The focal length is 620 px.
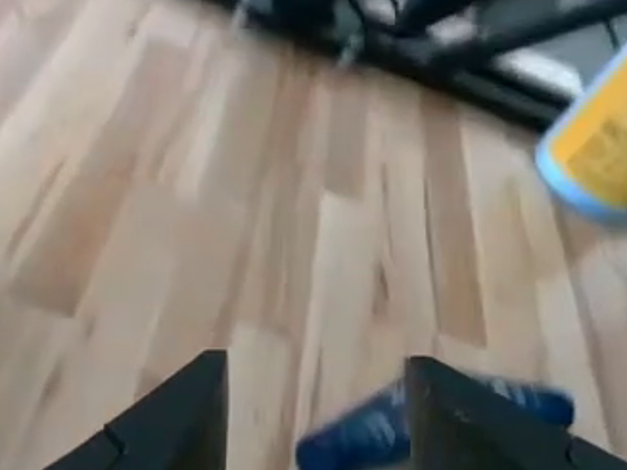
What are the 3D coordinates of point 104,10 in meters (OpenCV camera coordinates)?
(-0.181, -0.193, 0.536)

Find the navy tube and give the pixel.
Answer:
(361, 440)

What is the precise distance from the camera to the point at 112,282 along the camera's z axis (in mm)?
357

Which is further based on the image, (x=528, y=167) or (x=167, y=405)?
(x=528, y=167)

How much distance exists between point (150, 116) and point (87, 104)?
4.7 cm

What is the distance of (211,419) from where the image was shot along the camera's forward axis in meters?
0.084

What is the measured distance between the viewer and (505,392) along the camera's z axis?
1.283ft

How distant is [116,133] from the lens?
443 millimetres

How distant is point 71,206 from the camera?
383 mm

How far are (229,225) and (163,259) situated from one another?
0.193ft

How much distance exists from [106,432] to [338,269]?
0.369 metres

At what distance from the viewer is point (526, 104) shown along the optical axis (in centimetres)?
68.5

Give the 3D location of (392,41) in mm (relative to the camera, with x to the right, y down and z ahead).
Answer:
(77, -193, 649)

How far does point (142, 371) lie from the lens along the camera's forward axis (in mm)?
327

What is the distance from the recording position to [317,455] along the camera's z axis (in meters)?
0.319

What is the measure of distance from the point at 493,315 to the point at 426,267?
0.197ft

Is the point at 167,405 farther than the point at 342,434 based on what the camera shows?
No

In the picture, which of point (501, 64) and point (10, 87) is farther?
point (501, 64)
